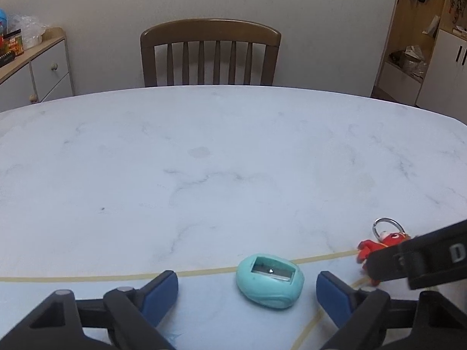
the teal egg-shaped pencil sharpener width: 3.9 cm
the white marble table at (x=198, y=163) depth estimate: 25.3 cm
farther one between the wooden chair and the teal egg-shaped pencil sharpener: the wooden chair
